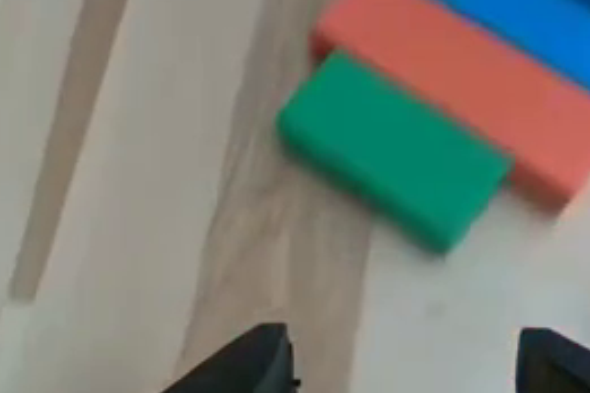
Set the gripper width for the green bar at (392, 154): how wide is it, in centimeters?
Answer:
3.2 cm.
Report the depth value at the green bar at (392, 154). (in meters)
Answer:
0.200 m.
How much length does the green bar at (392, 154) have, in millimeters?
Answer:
62 mm.
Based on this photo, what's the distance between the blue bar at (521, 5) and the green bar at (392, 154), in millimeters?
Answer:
61 mm.
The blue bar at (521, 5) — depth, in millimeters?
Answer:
214 mm.
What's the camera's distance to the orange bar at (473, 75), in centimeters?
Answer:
20.7 cm.
